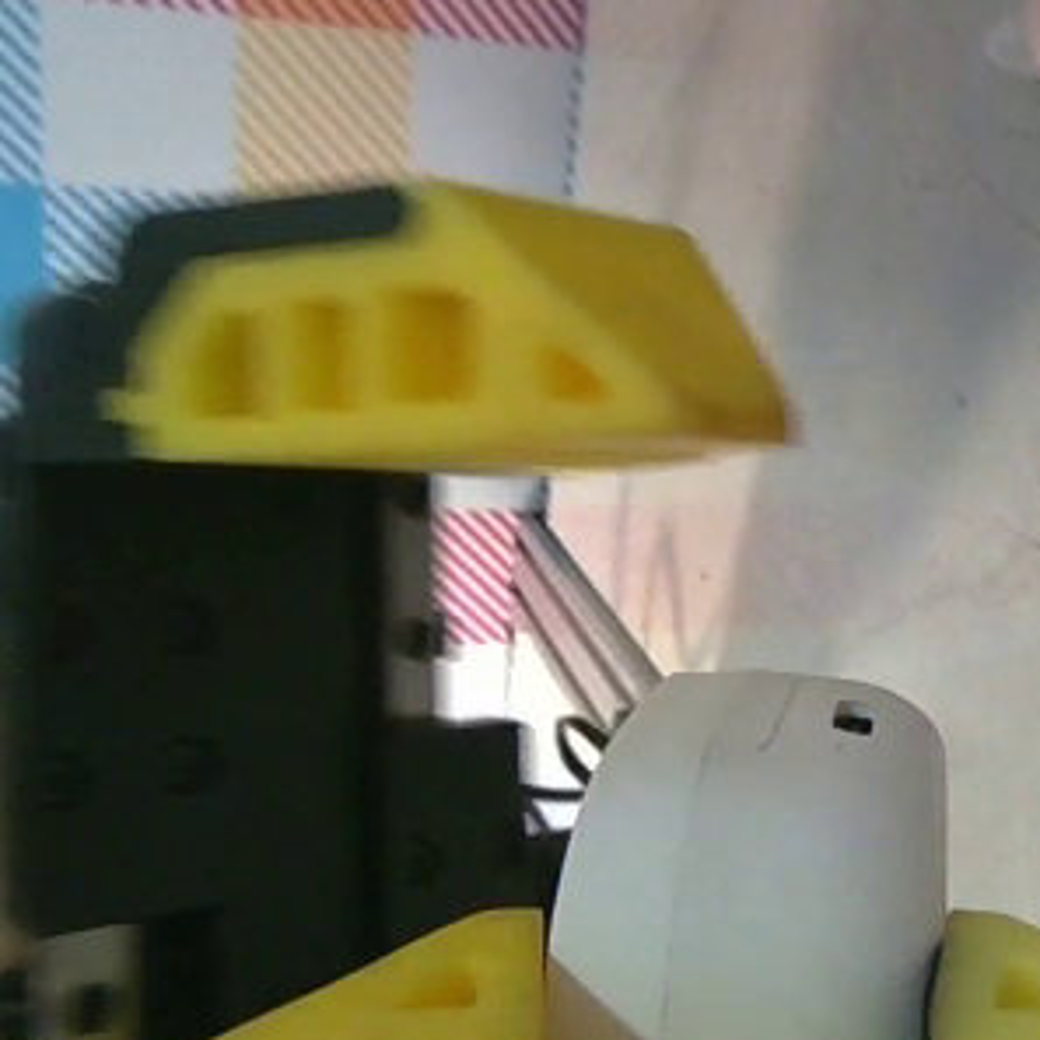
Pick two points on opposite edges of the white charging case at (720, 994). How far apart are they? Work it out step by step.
Actual size ≈ 2.3 cm
Edges: (548, 994), (922, 994)
Apparent size = 922 − 548 = 374 px
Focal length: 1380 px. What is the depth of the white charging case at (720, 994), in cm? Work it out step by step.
Distance = focal length × actual size / apparent size = 1380 × 2.3 / 374 = 8.5 cm
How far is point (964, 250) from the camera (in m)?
0.371
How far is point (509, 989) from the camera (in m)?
0.080
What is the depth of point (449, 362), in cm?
12.8
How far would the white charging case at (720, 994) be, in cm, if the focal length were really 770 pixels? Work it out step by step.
Distance = focal length × actual size / apparent size = 770 × 2.3 / 374 = 4.7 cm
